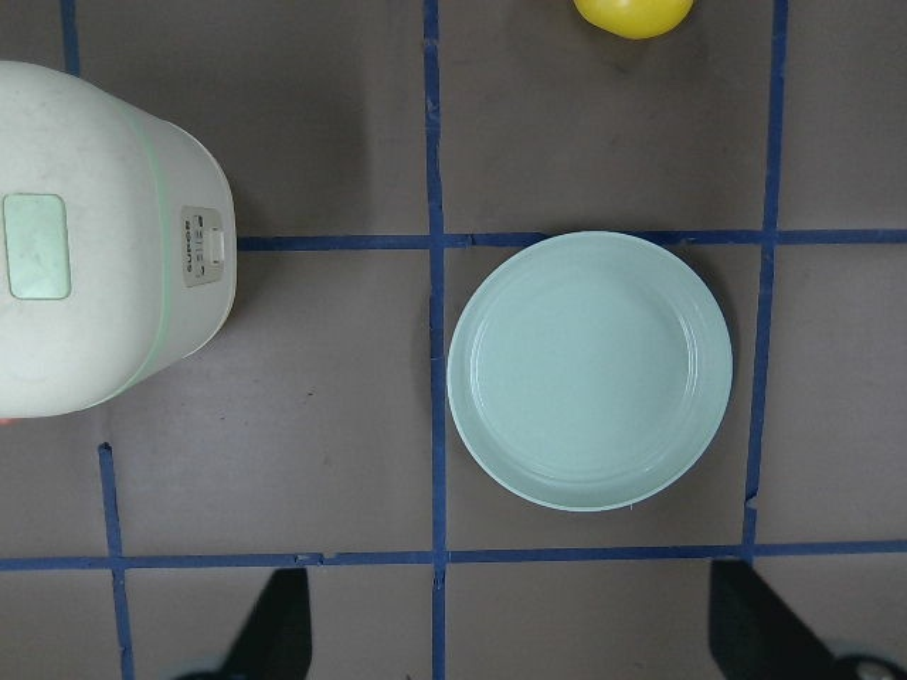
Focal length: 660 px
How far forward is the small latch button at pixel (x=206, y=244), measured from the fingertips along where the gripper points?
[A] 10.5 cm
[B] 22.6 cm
[B]
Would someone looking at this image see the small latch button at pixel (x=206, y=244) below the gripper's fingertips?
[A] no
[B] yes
[A]
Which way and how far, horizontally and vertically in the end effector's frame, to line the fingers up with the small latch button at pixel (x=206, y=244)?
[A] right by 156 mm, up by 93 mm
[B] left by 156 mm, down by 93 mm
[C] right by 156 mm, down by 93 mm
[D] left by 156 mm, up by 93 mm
[D]
